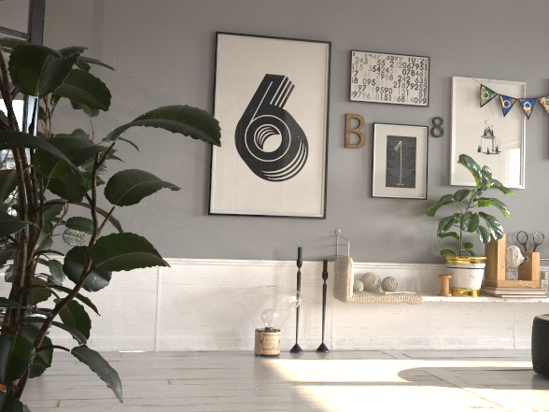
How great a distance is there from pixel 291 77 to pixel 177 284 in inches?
62.8

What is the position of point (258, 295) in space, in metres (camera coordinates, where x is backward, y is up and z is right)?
(-5.15, -0.55, -0.10)

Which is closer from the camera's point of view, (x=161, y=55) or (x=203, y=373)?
(x=203, y=373)

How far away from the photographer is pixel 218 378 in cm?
449

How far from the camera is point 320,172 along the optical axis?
18.6 feet

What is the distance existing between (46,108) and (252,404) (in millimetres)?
2146

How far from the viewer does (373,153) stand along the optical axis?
18.9ft

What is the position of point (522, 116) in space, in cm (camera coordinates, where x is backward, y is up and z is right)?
(-600, 66, 183)

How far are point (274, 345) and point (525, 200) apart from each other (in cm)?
218

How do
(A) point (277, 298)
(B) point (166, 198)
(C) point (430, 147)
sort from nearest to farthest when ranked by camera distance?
1. (A) point (277, 298)
2. (B) point (166, 198)
3. (C) point (430, 147)

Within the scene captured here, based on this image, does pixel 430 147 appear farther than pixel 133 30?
Yes

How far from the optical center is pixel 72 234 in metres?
4.86

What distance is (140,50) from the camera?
5472 mm

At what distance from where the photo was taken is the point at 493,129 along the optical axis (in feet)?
19.5

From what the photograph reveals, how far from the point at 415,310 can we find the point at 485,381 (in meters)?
1.28

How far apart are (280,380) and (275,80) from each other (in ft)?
6.99

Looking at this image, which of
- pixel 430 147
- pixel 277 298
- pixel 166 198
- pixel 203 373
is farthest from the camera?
pixel 430 147

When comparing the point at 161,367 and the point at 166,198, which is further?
the point at 166,198

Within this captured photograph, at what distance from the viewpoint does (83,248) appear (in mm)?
1860

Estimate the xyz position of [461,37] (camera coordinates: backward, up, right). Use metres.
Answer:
(-5.94, 1.23, 1.37)

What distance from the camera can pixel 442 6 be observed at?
19.4ft

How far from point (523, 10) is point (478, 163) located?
123 centimetres

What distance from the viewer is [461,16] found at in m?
5.94
